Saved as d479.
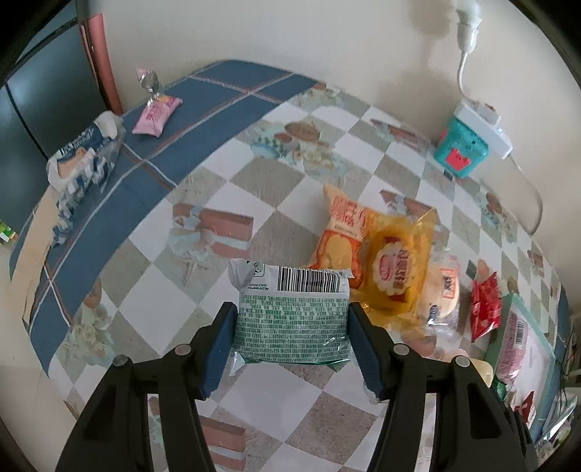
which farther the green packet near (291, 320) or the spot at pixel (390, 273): spot at pixel (390, 273)
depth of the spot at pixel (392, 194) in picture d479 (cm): 26.0
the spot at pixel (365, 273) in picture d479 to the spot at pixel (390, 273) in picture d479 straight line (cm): 2.1
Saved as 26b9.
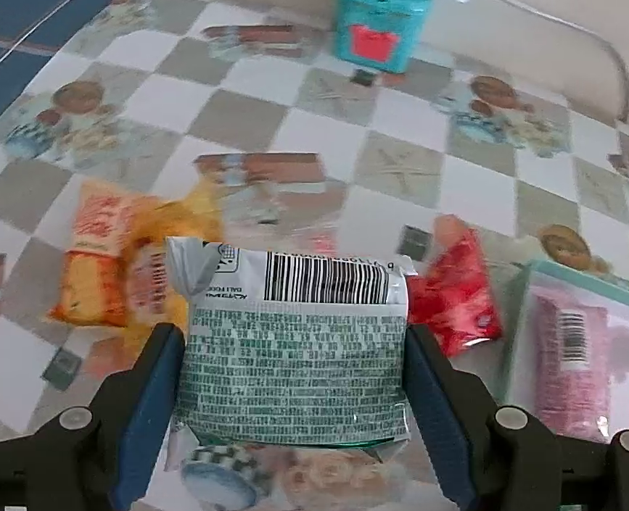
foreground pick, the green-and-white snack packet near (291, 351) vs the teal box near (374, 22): green-and-white snack packet
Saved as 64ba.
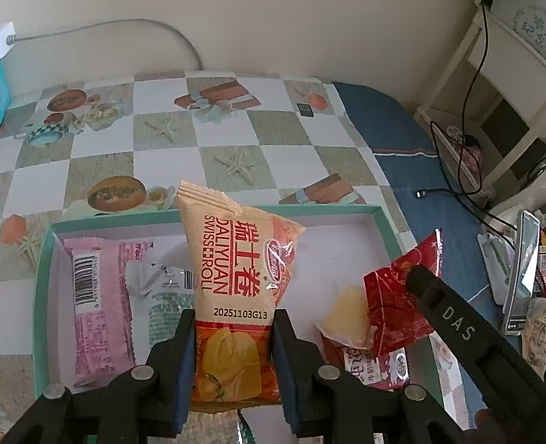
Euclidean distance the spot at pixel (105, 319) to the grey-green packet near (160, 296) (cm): 3.9
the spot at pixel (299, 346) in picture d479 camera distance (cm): 10.5
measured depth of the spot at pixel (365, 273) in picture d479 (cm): 17.7
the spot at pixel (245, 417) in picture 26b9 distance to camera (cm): 10.6
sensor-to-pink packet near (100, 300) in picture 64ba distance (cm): 14.8
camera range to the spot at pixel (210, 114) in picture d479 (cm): 29.4
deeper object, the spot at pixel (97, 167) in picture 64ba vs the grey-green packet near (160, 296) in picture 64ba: spot at pixel (97, 167) in picture 64ba
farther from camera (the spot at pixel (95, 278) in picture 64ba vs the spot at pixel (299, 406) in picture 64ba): spot at pixel (95, 278) in picture 64ba
